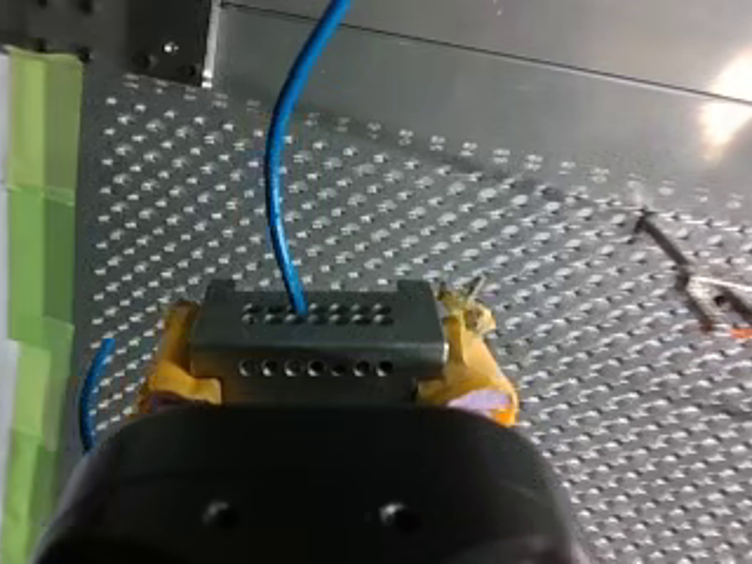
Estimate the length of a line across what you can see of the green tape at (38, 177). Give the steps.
True size ≈ 5.0 cm
Edge pixels: (7, 305), (71, 306)
Apparent size = sqrt((71 - 7)^2 + (306 - 305)^2) = 64 px
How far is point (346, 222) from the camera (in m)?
0.463
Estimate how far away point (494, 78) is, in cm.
41.6
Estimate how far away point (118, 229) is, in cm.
49.1
